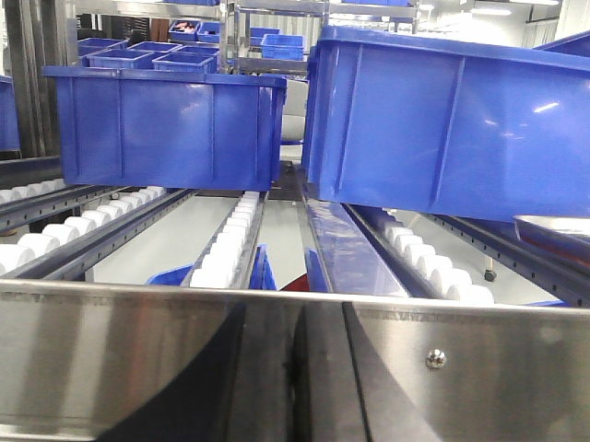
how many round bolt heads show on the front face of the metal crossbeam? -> There is one, on the right side.
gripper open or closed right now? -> The gripper looks closed, with the dark fingers together at the bottom of the view.
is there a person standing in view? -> No, nobody in view.
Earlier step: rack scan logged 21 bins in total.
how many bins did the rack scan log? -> 21 bins
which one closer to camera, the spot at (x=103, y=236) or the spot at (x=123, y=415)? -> The spot at (x=123, y=415) is in front.
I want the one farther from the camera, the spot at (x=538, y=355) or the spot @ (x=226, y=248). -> Probably the spot @ (x=226, y=248).
